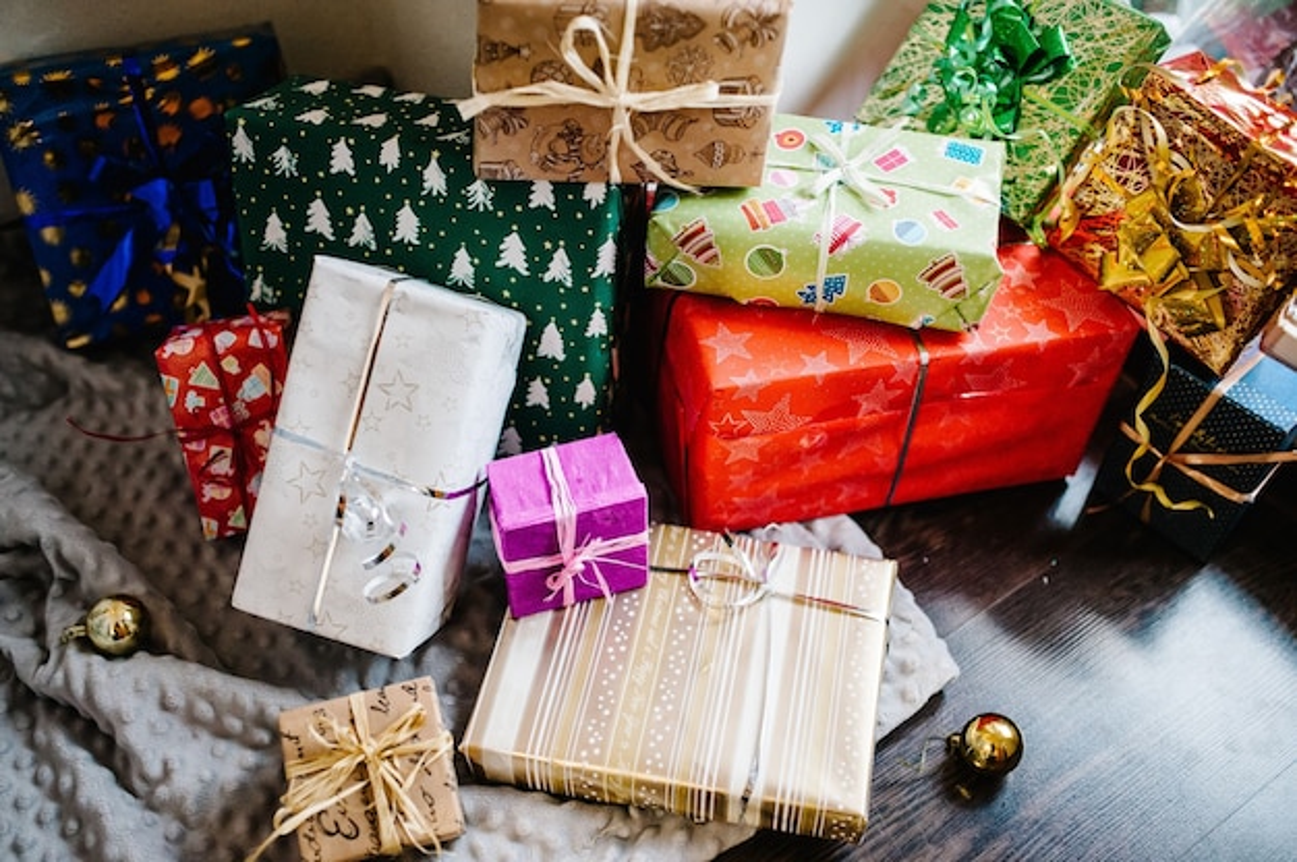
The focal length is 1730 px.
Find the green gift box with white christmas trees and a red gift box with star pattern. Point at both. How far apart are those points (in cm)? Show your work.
Green gift box with white christmas trees: pixel (434, 231), depth: about 129.8 cm
Red gift box with star pattern: pixel (883, 396), depth: about 131.9 cm
Offset in the image plane: about 36.2 cm
Depth offset = 131.9 - 129.8 = 2.1 cm
Distance = sqrt(offset in the image plane^2 + depth offset^2) = sqrt(36.2^2 + 2.1^2) = 36.3 cm
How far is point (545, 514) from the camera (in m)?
1.224
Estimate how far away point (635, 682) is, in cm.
123.9
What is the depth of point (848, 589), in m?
1.290
